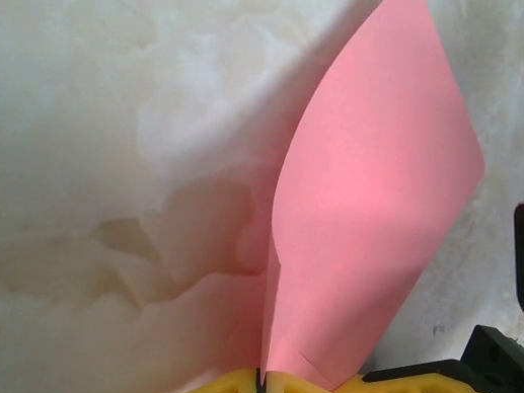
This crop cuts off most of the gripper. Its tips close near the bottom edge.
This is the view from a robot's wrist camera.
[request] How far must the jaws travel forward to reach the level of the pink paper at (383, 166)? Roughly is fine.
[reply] ~6 cm.
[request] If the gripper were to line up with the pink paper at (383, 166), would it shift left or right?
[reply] Right.
